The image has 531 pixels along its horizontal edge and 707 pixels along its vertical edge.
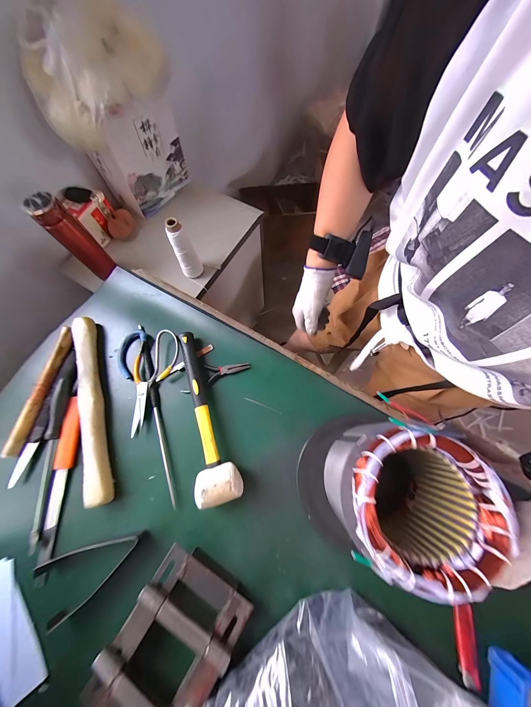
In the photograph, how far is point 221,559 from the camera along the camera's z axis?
14.37 inches

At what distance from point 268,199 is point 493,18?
50.81 inches

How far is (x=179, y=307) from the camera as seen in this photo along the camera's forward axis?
0.497 meters

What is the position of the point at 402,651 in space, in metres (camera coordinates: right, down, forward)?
(0.172, 0.375, 0.308)

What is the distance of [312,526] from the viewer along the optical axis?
1.231 ft

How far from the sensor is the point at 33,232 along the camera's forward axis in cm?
72.4

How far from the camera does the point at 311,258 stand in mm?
394

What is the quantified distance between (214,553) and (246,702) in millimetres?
142

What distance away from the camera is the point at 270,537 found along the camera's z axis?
378 mm

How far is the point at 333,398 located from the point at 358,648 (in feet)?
0.940

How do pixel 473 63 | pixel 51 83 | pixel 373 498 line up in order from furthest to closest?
pixel 51 83 > pixel 373 498 > pixel 473 63

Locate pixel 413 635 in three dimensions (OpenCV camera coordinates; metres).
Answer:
(0.211, 0.403, 0.349)

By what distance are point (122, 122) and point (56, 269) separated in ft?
1.748

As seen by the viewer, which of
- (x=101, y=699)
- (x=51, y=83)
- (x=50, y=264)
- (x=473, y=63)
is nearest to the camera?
(x=473, y=63)

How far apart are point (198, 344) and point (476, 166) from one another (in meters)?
0.422

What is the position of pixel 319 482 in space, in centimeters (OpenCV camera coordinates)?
(8.6, 20.4, 38.6)

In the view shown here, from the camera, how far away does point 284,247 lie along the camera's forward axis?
138.8 centimetres

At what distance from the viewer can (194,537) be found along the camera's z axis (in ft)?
1.220

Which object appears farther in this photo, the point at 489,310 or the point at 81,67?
the point at 81,67

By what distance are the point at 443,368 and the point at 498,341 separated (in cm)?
11.0

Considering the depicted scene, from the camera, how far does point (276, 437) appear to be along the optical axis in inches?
16.39

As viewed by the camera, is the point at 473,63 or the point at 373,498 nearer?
the point at 473,63

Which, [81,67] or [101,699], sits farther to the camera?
[81,67]
